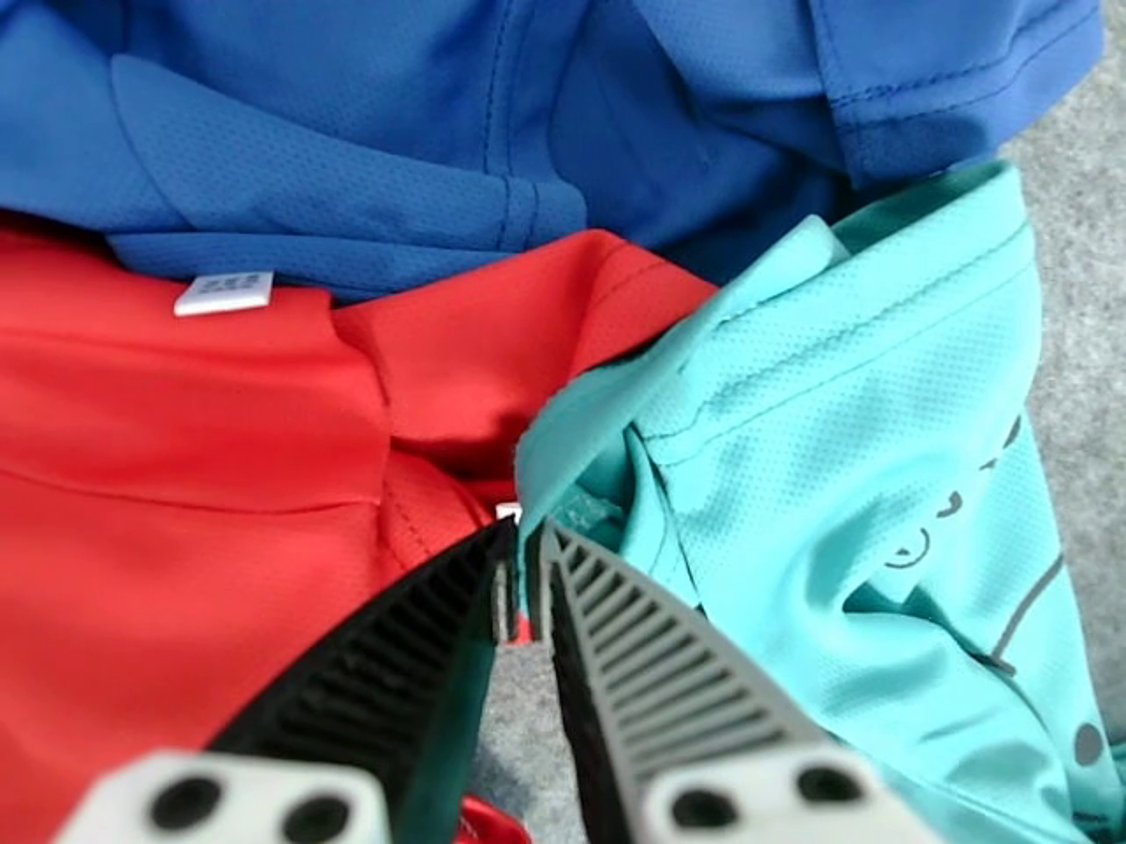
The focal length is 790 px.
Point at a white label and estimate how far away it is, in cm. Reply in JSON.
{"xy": [226, 292], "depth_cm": 12.8}
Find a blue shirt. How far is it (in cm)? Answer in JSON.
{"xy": [440, 104], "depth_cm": 15.1}
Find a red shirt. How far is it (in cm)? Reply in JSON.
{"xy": [196, 477], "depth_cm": 13.1}
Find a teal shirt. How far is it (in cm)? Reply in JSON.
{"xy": [845, 456], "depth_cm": 14.9}
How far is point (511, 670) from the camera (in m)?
0.19
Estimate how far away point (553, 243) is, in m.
0.14
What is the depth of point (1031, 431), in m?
0.18
